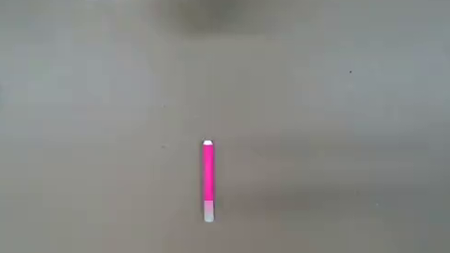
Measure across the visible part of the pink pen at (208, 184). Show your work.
Physical size ≈ 13.4 cm
Opposite edges: (207, 140), (209, 221)
Apparent size = sqrt((209 - 207)^2 + (221 - 140)^2) = 81 px
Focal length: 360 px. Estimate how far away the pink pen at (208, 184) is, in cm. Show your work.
Depth = focal length * physical size / apparent size = 360 * 13.4 / 81 = 59.6 cm
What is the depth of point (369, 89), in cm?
56.8
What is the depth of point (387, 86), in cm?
56.8
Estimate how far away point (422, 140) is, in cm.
58.3
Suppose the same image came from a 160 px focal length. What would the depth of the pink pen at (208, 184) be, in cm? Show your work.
Depth = focal length * physical size / apparent size = 160 * 13.4 / 81 = 26.5 cm
